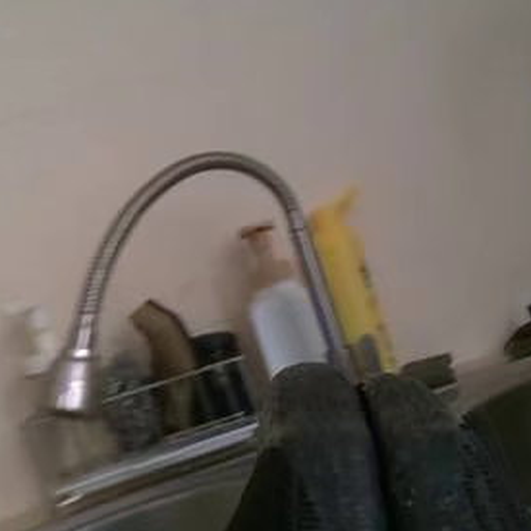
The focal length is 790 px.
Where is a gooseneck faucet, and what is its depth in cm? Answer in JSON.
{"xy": [74, 394], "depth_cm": 46.3}
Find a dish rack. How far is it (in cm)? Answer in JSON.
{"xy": [82, 464], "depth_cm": 65.7}
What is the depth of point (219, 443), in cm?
66.7
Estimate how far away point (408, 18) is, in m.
0.808
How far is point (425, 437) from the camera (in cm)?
7.6
